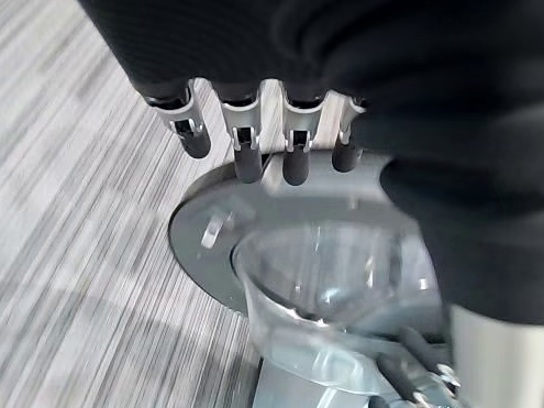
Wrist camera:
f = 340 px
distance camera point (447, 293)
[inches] 2.8
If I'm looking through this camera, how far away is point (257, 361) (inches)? 30.3
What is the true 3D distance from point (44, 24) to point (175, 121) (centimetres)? 65.8
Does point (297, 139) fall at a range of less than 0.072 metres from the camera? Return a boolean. false
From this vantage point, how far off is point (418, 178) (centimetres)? 6.4
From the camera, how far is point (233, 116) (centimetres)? 14.8
